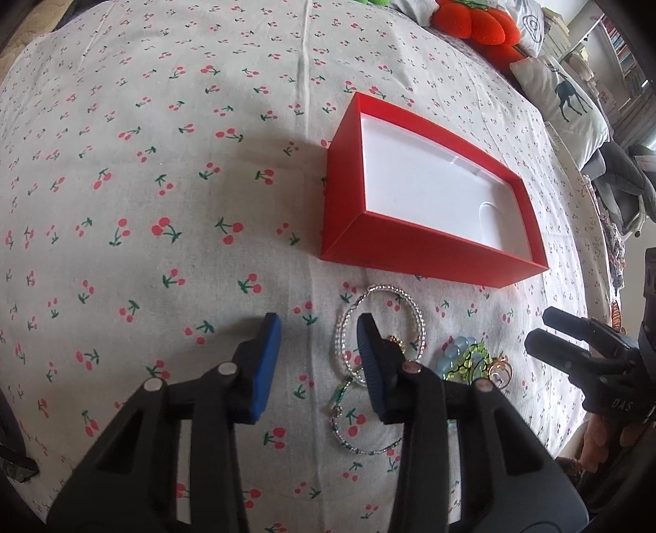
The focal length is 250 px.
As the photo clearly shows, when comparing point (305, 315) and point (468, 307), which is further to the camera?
point (468, 307)

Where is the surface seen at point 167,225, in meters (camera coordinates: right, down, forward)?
(-0.080, -0.017, 0.118)

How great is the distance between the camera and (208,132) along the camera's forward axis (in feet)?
0.466

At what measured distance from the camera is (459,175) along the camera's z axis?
160 mm

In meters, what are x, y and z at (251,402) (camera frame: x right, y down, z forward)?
(-0.020, 0.044, 0.066)

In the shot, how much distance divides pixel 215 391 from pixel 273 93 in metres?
0.199

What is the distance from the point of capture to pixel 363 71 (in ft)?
0.682

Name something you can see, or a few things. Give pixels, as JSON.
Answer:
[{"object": "green beaded bracelet", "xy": [360, 422]}, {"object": "pearl bracelet", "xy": [379, 328]}]

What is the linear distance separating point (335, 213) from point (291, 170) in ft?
0.151

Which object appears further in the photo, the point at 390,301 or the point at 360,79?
the point at 360,79

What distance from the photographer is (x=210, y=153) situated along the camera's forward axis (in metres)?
0.138

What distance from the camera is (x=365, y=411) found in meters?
0.124

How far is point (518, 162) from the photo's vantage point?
291 millimetres

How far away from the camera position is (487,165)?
0.542ft

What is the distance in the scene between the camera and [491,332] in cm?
17.0

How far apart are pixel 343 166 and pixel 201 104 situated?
120 millimetres

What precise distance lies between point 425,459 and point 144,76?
29.2cm
